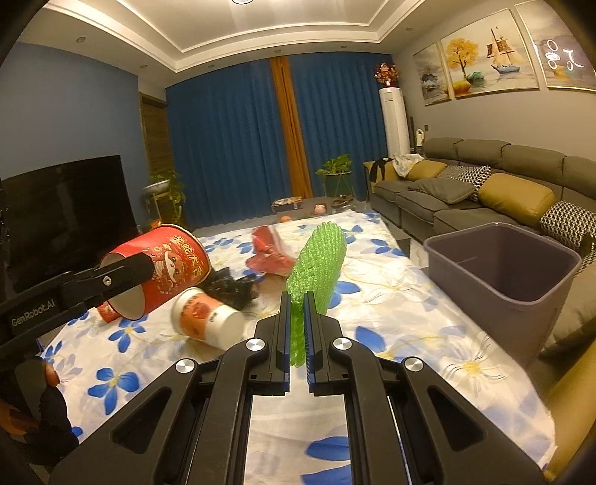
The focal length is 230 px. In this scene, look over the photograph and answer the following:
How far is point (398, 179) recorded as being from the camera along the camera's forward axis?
2.463 meters

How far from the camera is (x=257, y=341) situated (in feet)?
0.258

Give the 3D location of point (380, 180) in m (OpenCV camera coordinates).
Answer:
(0.984, -0.749, 2.527)

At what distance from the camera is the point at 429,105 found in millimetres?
2191

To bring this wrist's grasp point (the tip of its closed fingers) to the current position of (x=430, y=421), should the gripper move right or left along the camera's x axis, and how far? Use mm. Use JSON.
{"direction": "right", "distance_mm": 34}

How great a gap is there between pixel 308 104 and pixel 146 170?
2.280 m

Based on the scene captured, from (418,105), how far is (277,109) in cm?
198.5

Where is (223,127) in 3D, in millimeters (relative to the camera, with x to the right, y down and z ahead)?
(-1028, -1638, 2837)

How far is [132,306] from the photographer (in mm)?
123

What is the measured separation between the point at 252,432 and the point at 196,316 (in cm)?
14.5

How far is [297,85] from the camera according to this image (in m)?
2.691

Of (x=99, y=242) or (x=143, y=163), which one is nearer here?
(x=99, y=242)

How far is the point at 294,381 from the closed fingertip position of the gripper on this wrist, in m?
0.125

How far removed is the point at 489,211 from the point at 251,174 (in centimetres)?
286.4

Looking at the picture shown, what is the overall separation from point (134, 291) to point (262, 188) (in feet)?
10.492

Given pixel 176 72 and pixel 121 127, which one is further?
pixel 176 72

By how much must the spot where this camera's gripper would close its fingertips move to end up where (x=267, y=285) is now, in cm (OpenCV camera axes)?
(-5.1, 3.4, 25.4)

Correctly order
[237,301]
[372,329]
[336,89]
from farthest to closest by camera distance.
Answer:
[336,89] → [237,301] → [372,329]

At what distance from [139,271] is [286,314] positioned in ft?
0.278

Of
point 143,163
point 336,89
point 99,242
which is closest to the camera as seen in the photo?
point 99,242

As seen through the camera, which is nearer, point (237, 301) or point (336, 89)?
point (237, 301)

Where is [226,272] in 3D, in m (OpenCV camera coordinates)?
(-0.123, 0.049, 0.390)

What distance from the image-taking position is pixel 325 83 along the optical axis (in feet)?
8.811

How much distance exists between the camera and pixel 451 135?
199.9 centimetres

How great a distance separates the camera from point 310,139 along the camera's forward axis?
2.983 meters

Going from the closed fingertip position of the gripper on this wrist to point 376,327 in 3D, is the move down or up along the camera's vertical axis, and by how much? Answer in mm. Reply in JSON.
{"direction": "down", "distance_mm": 63}

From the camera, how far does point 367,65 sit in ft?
8.411
